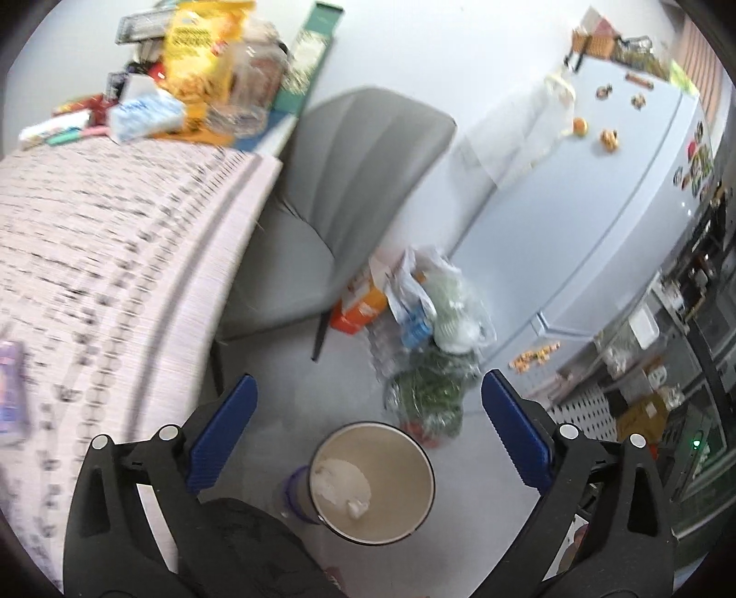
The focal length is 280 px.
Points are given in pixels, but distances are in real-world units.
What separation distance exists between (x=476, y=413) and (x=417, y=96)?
1.288m

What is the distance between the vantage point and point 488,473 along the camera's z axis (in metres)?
0.930

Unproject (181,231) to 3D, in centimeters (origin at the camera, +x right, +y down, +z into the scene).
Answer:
(-17.3, -5.9, 21.6)

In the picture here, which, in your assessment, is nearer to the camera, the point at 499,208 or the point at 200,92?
the point at 200,92

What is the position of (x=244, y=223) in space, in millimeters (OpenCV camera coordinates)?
(-126, -73, 263)

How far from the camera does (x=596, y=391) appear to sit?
5.263 feet

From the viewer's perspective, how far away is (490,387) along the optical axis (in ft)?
0.337

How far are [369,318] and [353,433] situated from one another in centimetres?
63.6

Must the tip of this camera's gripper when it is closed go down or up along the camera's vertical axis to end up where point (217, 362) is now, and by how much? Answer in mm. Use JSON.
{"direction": "down", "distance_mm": 135}

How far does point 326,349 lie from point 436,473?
642mm

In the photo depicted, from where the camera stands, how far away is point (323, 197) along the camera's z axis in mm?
781

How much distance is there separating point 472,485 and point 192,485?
1.170 m

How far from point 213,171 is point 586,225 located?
0.837 m

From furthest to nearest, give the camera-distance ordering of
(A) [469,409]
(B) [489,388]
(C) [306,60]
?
1. (A) [469,409]
2. (C) [306,60]
3. (B) [489,388]

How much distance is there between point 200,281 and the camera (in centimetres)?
19.3

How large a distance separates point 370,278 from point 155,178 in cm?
83.9

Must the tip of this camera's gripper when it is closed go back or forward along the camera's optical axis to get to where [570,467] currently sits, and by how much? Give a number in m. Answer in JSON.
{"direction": "back", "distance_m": 0.082}

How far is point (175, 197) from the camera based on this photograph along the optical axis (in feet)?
0.795

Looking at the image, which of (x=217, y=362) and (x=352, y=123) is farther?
(x=352, y=123)

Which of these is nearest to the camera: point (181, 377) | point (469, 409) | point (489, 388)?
point (489, 388)

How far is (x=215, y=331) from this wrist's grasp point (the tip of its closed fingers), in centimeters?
12.5

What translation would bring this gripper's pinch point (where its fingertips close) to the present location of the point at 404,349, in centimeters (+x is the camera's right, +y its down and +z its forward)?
(12.7, 15.3, 82.4)

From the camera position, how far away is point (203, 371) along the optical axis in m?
0.157

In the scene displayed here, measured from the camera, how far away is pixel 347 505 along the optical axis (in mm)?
541

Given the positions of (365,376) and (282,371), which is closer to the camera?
(282,371)

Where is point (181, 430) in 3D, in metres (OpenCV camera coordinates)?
(-0.056, 0.041, 0.065)

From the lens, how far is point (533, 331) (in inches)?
28.35
